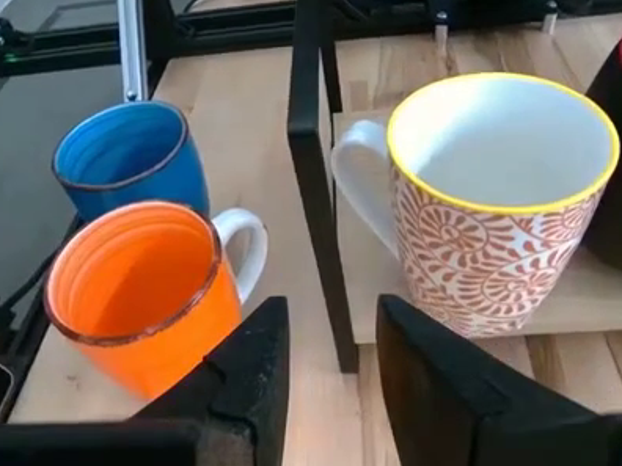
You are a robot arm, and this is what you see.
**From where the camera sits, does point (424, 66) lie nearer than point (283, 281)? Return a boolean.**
false

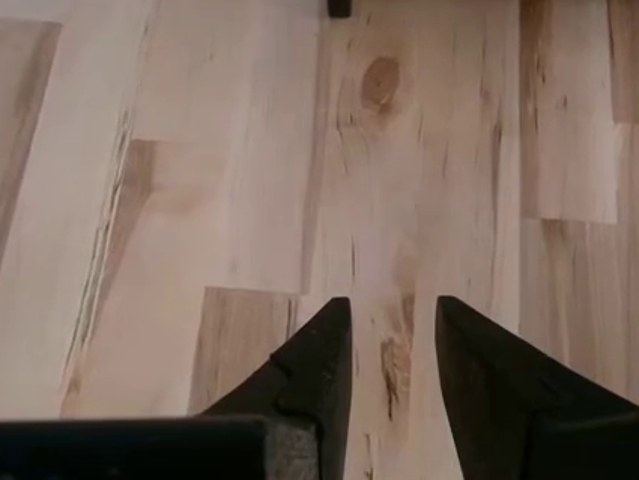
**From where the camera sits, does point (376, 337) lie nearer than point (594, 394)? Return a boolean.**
false

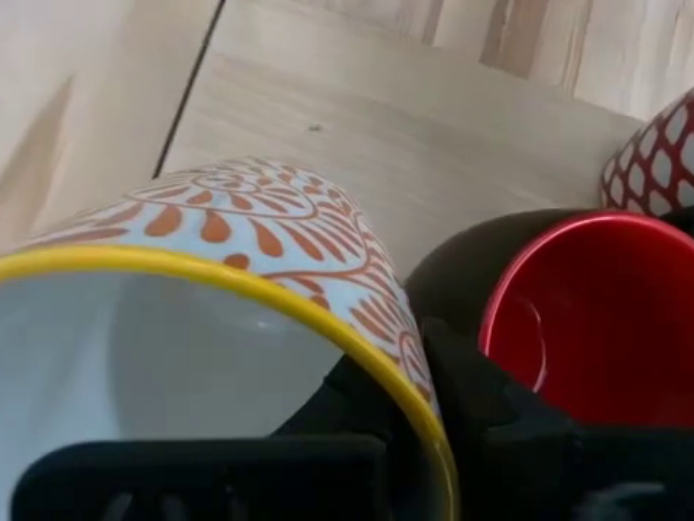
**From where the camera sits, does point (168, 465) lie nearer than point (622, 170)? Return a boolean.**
true

